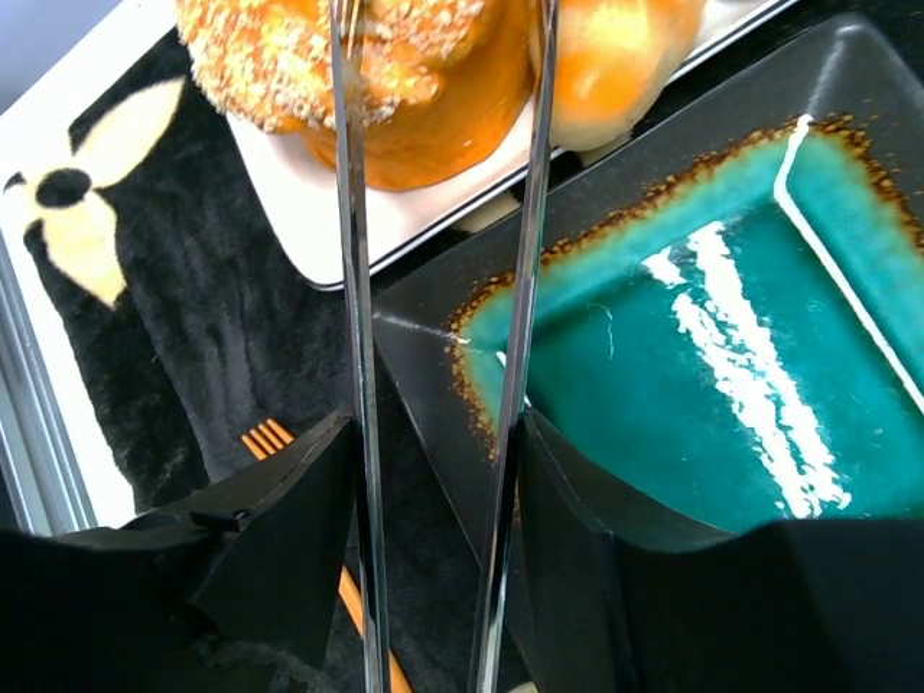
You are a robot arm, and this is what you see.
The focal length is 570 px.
Prompt: Which is farther from the gripper's fingertips, the plain white rectangular plate near (296, 188) or the bread near (448, 72)? Format: JSON
Response: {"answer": "plain white rectangular plate"}

Prompt: Answer down or up: on screen, which way is the thin orange fork near (267, 436) from the bread near (448, 72)? Format: JSON
Response: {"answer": "down"}

Prompt: What depth direction, closer to the camera or farther from it, takes the bread near (448, 72) to the thin orange fork near (267, 436)? Format: JSON
Response: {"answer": "farther"}

